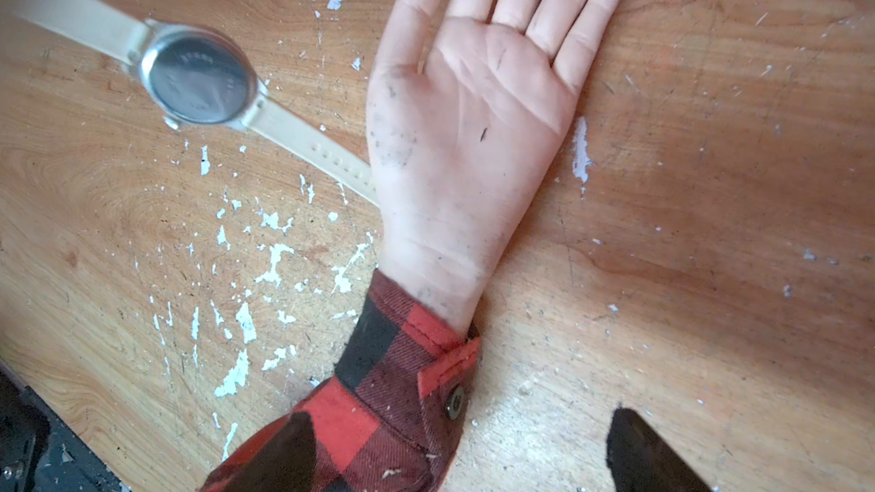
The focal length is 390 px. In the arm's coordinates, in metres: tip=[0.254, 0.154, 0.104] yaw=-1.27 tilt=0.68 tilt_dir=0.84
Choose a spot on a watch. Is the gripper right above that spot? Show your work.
Watch: pixel (192, 67)
Where the gripper would land: (542, 351)
Offset right in the image ≈ -0.091 m
Offset up in the image ≈ 0.096 m
Image right, in the arm's axes = (cos(yaw), sin(yaw)) = (cos(-1.27), sin(-1.27)) = (0.296, -0.955)
Image up, in the arm's axes = (-sin(yaw), cos(yaw)) = (0.955, 0.296)
Move = offset right · image right + offset up · image up = -0.091 · (0.296, -0.955) + 0.096 · (0.955, 0.296) = (0.065, 0.115) m
Target = tip + move = (0.254, 0.154) + (0.065, 0.115) = (0.319, 0.269) m
Length of the move = √(0.065² + 0.115²) = 0.132 m
Lined up (within 0.02 m)? 0.132 ≥ 0.02, so no
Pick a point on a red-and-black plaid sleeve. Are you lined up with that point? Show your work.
Red-and-black plaid sleeve: pixel (387, 412)
Where the gripper would land: (542, 351)
Offset right in the image ≈ -0.051 m
Offset up in the image ≈ -0.017 m
Image right, in the arm's axes = (cos(yaw), sin(yaw)) = (cos(-1.27), sin(-1.27)) = (0.296, -0.955)
Image up, in the arm's axes = (-sin(yaw), cos(yaw)) = (0.955, 0.296)
Move = offset right · image right + offset up · image up = -0.051 · (0.296, -0.955) + (-0.017) · (0.955, 0.296) = (-0.031, 0.044) m
Target = tip + move = (0.254, 0.154) + (-0.031, 0.044) = (0.223, 0.198) m
Length of the move = √((-0.031)² + 0.044²) = 0.054 m
Lined up (within 0.02 m)? 0.054 ≥ 0.02, so no
